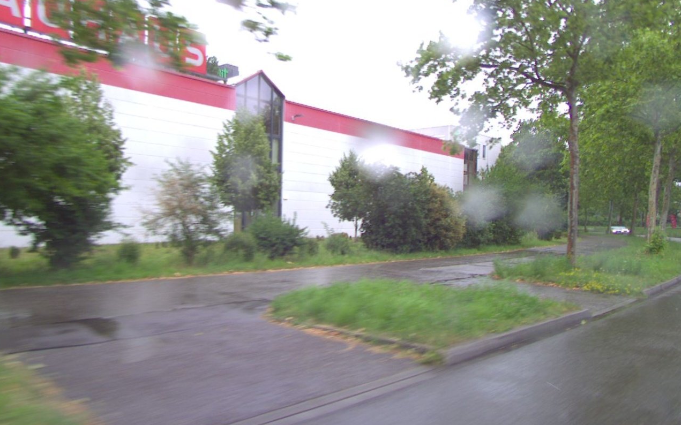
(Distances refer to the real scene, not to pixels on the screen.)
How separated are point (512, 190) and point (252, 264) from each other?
2155cm

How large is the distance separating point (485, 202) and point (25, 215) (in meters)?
20.3

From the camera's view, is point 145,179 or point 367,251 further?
point 145,179

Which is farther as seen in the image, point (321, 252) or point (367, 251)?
point (367, 251)

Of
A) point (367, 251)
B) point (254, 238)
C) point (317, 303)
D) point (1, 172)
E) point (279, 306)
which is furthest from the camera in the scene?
point (367, 251)

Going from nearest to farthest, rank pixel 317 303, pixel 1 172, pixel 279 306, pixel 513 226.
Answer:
pixel 317 303
pixel 279 306
pixel 1 172
pixel 513 226

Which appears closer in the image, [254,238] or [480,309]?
[480,309]

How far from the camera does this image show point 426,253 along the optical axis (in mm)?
21171

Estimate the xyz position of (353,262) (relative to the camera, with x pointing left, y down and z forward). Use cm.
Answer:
(-40, 157, 1744)

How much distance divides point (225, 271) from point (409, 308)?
280 inches

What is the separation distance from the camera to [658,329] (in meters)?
8.45

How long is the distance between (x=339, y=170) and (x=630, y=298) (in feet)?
68.6

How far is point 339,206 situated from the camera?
69.8 ft

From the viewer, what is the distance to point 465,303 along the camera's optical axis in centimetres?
831

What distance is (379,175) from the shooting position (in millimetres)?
20754

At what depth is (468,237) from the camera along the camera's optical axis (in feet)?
84.9

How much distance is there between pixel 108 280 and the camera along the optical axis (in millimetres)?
11039

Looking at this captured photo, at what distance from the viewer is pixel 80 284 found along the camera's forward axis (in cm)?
1048

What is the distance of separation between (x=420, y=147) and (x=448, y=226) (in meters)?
26.4

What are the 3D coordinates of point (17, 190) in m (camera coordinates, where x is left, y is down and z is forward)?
(6.20, -0.41, 9.71)

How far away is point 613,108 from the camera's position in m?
23.9

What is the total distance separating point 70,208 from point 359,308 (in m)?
7.12

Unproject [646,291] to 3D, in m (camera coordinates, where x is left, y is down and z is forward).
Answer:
(-7.09, 1.78, 13.07)
